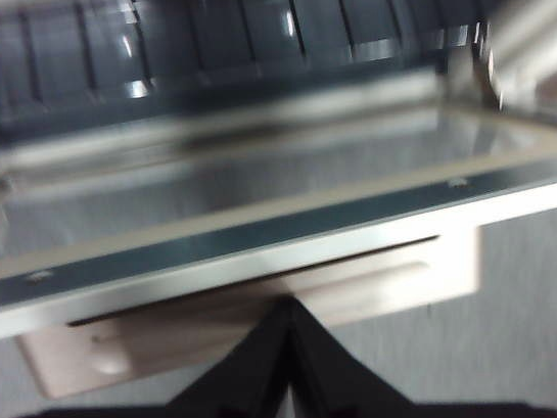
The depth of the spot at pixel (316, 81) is 26.1 cm.
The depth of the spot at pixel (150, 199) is 23.6 cm.
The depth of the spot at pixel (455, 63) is 26.3 cm.
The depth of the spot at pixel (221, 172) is 25.1 cm.
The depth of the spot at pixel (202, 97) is 25.8 cm.
